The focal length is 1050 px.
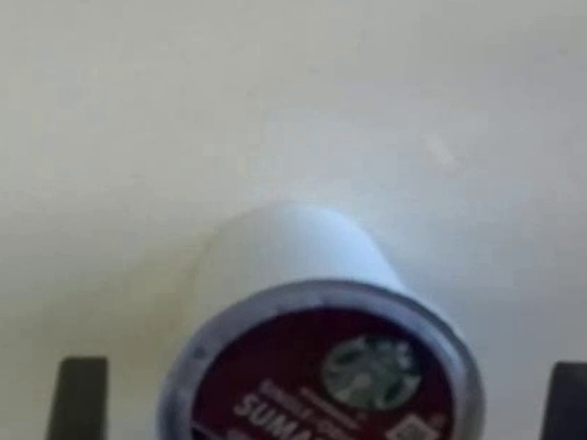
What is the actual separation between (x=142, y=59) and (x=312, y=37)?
0.029 m

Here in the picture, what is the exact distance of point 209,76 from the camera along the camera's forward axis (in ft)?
0.606

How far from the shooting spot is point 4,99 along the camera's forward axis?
7.15 inches

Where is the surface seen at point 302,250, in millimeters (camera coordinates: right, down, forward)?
(1, 5, 168)

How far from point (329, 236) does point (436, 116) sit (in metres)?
0.030

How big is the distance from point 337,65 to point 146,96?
3.3 cm

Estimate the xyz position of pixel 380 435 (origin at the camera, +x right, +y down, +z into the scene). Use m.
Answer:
(0.013, 0.033, 0.162)

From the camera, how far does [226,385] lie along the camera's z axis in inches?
6.16

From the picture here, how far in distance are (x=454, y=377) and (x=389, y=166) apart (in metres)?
0.049

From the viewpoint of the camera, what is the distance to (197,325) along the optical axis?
16.0 centimetres

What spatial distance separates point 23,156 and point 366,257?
2.50 inches

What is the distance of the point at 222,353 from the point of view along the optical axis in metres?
0.154

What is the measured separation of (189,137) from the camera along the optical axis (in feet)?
0.617

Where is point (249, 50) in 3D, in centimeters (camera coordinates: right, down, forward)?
(-0.8, -2.9, 18.4)

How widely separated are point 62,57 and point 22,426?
7.7 centimetres

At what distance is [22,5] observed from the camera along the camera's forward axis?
6.93 inches

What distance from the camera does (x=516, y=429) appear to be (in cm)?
22.0

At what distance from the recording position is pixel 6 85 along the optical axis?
18.1 centimetres
